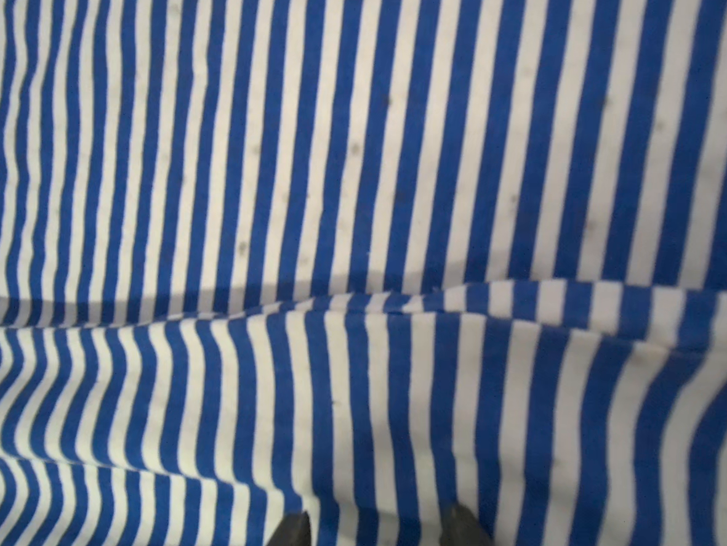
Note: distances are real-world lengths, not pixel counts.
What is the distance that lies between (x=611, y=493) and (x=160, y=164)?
0.420 ft

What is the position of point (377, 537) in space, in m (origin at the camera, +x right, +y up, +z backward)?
(0.003, -0.058, -0.093)

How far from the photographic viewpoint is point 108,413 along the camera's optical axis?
0.368ft

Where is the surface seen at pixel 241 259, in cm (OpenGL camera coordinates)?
(-3.1, 0.3, -10.6)

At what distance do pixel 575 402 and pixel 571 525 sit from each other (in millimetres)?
24

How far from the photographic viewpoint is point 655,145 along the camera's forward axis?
0.080m

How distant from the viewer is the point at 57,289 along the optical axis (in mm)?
123

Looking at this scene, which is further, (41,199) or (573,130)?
(41,199)

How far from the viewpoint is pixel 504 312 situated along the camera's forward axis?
0.278 ft

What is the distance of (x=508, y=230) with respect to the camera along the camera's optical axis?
3.47 inches

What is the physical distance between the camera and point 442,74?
9.2cm

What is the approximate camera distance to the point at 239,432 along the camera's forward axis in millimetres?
102

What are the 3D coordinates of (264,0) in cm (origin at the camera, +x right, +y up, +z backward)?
(-2.4, 6.1, -10.4)

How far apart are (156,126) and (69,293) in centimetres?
5.2

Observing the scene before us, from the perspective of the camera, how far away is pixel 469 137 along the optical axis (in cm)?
9.0

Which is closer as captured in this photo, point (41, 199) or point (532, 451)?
point (532, 451)

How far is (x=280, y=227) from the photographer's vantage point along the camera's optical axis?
103mm

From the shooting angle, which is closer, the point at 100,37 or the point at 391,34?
the point at 391,34

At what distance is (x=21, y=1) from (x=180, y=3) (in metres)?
0.054

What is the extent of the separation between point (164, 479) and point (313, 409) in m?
0.051

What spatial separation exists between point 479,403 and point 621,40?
73mm
